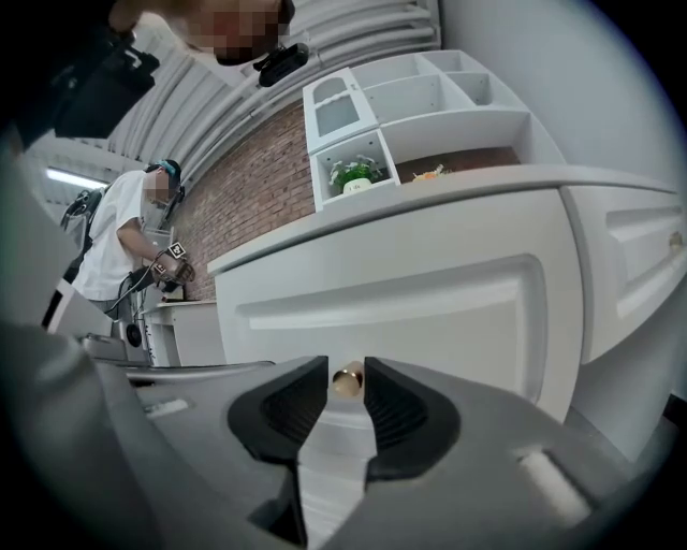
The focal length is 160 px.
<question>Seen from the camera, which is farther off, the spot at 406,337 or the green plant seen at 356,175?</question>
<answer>the green plant seen at 356,175</answer>
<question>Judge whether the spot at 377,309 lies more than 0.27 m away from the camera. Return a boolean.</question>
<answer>false</answer>
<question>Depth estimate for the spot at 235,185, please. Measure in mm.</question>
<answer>1223 mm</answer>
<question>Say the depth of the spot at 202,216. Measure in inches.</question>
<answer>56.6 in</answer>
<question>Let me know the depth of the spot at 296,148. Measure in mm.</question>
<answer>994 mm</answer>
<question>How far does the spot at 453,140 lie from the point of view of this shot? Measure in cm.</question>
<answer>51.2 cm</answer>
